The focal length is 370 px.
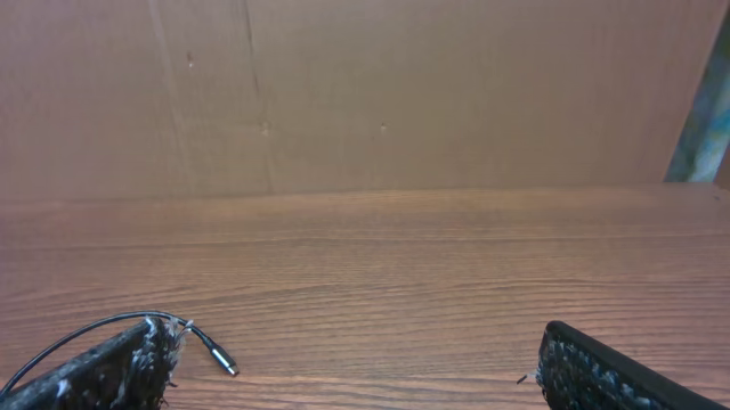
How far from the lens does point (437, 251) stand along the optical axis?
0.463 meters

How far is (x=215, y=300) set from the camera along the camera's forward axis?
0.396 metres

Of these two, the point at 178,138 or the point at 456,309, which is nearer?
the point at 456,309

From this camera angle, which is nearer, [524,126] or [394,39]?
[394,39]

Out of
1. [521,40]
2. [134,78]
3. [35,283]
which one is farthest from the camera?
[134,78]

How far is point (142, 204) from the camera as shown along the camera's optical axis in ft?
2.068

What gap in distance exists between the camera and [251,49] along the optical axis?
552mm

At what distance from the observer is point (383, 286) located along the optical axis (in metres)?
0.406

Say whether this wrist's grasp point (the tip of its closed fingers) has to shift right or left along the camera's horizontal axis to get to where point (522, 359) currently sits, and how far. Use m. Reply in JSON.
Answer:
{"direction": "right", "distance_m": 0.136}

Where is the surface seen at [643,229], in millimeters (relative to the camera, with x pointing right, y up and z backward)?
(375, -35, -487)

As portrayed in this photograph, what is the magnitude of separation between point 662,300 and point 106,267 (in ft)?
2.066

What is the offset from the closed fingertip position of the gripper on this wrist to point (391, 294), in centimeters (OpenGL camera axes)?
(3.2, -6.2, -29.7)

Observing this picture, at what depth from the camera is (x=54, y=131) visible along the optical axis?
61.6 centimetres

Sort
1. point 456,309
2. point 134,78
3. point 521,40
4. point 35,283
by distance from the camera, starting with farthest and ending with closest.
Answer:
point 134,78 > point 521,40 > point 35,283 > point 456,309

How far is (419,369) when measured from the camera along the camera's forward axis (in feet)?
1.000

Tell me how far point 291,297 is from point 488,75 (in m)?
0.428

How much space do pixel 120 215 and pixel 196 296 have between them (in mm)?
299

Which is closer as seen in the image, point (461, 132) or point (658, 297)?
point (658, 297)

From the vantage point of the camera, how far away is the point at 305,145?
2.006 ft

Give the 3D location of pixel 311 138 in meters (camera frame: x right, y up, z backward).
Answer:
(-0.081, 0.106, -0.606)

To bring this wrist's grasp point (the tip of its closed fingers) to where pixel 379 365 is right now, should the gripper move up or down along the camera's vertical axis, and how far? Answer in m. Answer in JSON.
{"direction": "down", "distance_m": 0.102}

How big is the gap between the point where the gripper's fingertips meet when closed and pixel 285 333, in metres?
0.278

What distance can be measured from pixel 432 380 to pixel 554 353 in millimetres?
232

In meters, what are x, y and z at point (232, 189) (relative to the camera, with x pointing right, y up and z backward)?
(-0.227, 0.024, -0.649)

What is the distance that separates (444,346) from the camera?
32.5 centimetres

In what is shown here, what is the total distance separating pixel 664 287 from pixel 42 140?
91.3 cm

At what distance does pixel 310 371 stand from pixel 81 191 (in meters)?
0.603
